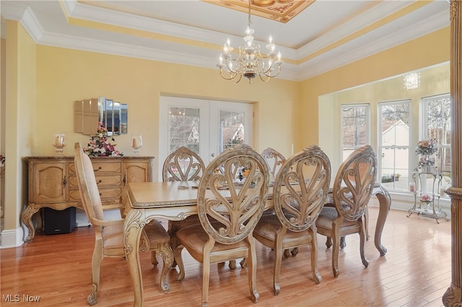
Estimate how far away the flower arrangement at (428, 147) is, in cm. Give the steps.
Edge pixels: (416, 148), (437, 148)
True span ≈ 37.4 cm
Span in the image = 437 - 416 = 21 px
Focal length ≈ 250 px
Depth = focal length × true span / span in the image = 250 × 37.4 / 21 = 445.2 cm
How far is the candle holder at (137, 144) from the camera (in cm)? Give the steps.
Edge pixels: (137, 135), (137, 155)
True span ≈ 30.5 cm
Span in the image = 155 - 135 = 20 px
Depth = focal length × true span / span in the image = 250 × 30.5 / 20 = 381.2 cm
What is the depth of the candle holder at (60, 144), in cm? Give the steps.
Edge pixels: (62, 133), (57, 156)
True span ≈ 30.7 cm
Span in the image = √((62 - 57)² + (156 - 133)²) = 24 px
Depth = focal length × true span / span in the image = 250 × 30.7 / 24 = 319.8 cm
